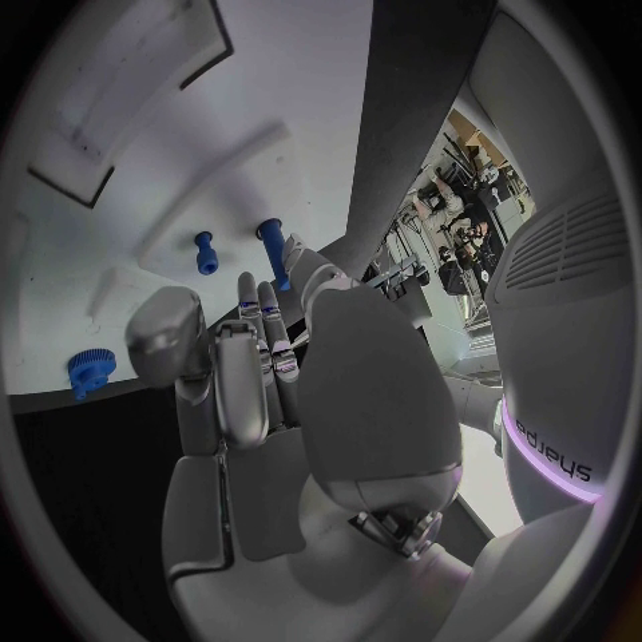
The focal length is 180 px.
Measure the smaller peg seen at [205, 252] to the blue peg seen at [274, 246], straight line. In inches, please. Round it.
Around 2 inches
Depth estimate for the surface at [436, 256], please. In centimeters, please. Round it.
Around 257 centimeters
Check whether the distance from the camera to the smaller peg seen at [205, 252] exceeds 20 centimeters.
Nope
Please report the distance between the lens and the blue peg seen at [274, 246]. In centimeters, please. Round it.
Around 12 centimeters
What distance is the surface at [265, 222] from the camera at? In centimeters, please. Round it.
Around 12 centimeters
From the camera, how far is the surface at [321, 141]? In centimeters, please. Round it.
Around 9 centimeters
